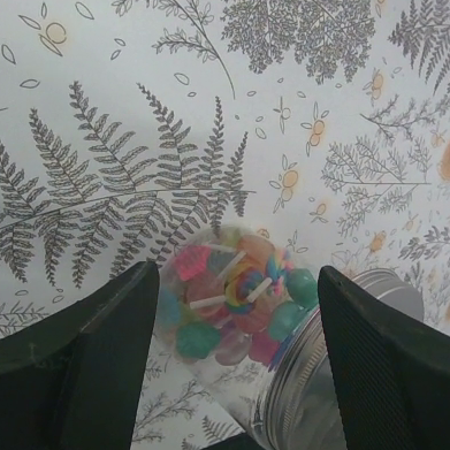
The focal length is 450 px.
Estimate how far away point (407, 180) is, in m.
0.371
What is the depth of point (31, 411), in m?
0.063
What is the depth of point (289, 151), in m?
0.271
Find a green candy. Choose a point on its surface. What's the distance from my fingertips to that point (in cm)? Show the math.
Where the fingertips would meet: at (234, 274), depth: about 14.9 cm
Green candy: at (197, 338), depth: about 22.1 cm
Ahead = object depth - fingertip depth = 22.1 - 14.9 = 7.2 cm
Right of the fingertips: about -1.9 cm
Down from the fingertips: about 4.1 cm
Straight-line distance = sqrt(ahead^2 + right^2 + down^2) = sqrt(7.2^2 + (-1.9)^2 + 4.1^2) = 8.5 cm
